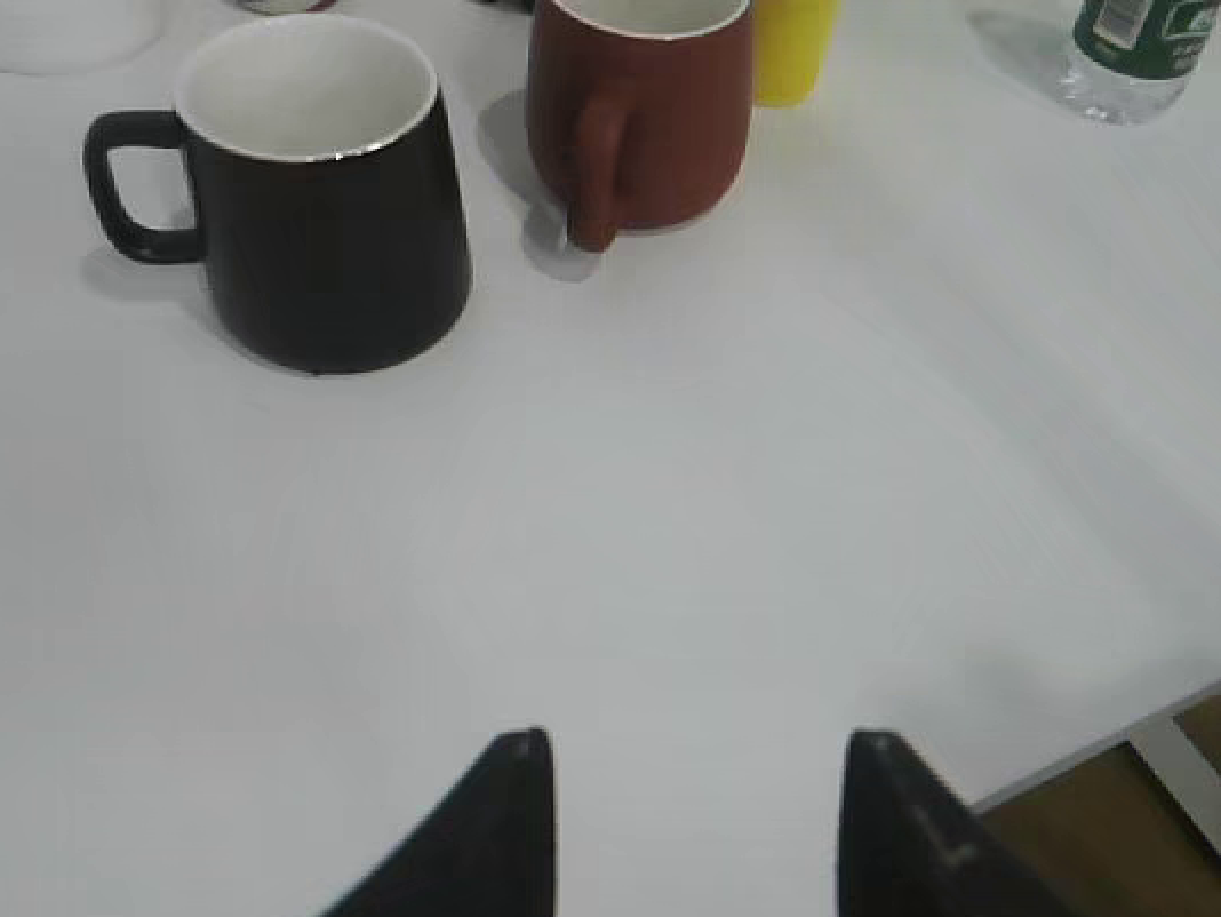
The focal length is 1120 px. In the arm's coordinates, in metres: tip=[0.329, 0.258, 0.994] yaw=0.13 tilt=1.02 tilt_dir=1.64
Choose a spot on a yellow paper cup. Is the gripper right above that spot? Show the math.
Yellow paper cup: pixel (780, 44)
Spot straight below the gripper: below the image
Error right in the image ≈ 0.057 m
Error up in the image ≈ 0.413 m
Image right, in the arm's axes = (cos(yaw), sin(yaw)) = (cos(0.13), sin(0.13)) = (0.992, 0.130)
Image up, in the arm's axes = (-sin(yaw), cos(yaw)) = (-0.130, 0.992)
Move = error right × image right + error up × image up = 0.057 × (0.992, 0.130) + 0.413 × (-0.130, 0.992) = (0.003, 0.417) m
New position = tip + move = (0.329, 0.258) + (0.003, 0.417) = (0.332, 0.675) m
Length of the move = √(0.003² + 0.417²) = 0.417 m
Lined up (within 0.02 m)? 0.417 ≥ 0.02, so no
